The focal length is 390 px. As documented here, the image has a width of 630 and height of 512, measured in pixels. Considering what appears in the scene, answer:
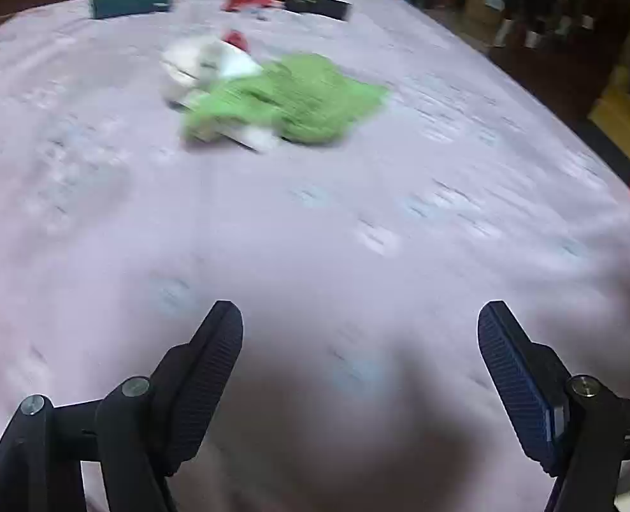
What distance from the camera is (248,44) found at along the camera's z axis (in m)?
0.432

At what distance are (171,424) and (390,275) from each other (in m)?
0.164

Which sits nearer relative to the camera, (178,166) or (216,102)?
(216,102)

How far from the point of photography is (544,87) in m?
2.217

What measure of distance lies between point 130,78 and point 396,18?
1.562 ft

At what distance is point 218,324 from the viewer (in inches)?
4.30

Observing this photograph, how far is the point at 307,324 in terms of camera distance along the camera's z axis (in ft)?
0.629

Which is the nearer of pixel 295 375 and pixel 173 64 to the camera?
pixel 295 375

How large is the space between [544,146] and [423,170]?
0.505 ft

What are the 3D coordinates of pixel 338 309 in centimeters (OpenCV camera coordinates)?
(1.2, 2.7, 19.9)

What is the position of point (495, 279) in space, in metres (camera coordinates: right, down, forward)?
(0.106, 0.016, 0.215)

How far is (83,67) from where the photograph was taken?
37.4cm

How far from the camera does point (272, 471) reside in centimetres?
14.0

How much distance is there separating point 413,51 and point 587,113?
218.8cm

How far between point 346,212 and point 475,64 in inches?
14.92

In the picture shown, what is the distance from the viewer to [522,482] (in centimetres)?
13.5

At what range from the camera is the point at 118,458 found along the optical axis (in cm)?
6.0

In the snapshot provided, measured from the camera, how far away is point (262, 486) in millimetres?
135

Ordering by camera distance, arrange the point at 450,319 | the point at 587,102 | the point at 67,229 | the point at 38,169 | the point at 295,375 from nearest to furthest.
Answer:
the point at 295,375 → the point at 450,319 → the point at 67,229 → the point at 38,169 → the point at 587,102

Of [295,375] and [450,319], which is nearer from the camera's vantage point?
[295,375]

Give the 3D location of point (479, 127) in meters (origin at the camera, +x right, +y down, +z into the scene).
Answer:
(0.156, -0.121, 0.337)

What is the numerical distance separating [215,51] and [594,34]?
3437mm

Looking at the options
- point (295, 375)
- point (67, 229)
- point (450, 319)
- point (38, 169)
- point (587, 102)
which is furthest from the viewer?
point (587, 102)
